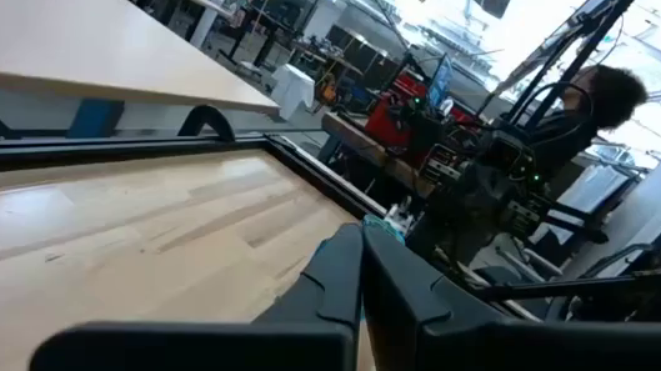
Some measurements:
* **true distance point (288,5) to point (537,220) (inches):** 189.2
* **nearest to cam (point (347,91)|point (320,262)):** point (320,262)
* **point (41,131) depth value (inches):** 79.6
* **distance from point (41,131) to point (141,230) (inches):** 82.8
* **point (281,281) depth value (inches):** 17.8
